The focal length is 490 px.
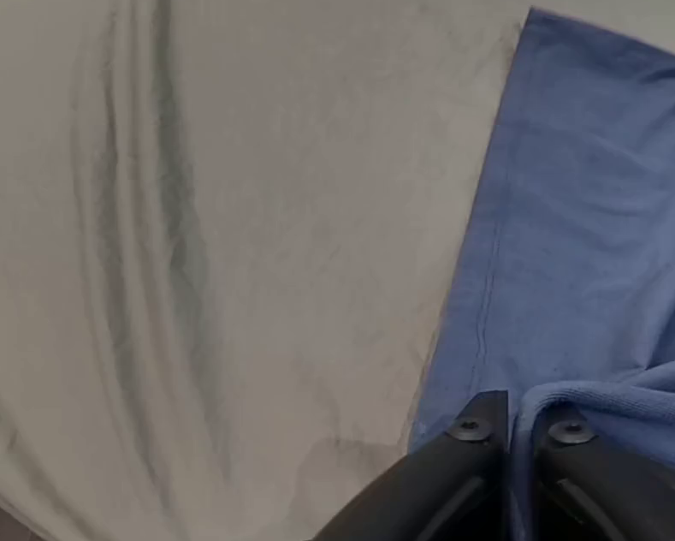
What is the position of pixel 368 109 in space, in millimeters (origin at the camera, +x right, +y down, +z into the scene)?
(20, -120, 358)

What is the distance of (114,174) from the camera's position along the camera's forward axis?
328 mm

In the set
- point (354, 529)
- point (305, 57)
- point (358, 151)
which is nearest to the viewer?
point (354, 529)

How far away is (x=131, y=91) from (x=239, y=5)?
15.8 cm

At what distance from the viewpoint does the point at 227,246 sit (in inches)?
11.63

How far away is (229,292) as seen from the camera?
0.918 feet

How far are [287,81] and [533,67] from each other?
214mm

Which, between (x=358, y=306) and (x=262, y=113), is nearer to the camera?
(x=358, y=306)

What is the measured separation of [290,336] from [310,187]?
0.335 ft

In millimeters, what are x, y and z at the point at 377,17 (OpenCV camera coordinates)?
(27, -247, 441)

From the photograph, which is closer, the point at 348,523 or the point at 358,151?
the point at 348,523

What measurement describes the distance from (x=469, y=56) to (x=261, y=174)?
0.226 meters

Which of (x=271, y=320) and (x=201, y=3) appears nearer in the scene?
(x=271, y=320)

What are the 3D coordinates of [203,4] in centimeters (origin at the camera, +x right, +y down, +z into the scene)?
(-15.8, -25.7, 45.5)

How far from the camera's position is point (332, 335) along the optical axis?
0.861 ft

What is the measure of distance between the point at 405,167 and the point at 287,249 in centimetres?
9.9

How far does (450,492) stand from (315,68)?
37.3 centimetres

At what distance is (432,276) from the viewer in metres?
0.276

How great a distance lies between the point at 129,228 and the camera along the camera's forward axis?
0.306 meters

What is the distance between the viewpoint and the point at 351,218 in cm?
30.2

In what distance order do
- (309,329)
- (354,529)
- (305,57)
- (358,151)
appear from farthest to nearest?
1. (305,57)
2. (358,151)
3. (309,329)
4. (354,529)

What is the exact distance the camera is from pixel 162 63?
39.6 centimetres

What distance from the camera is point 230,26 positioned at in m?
0.429
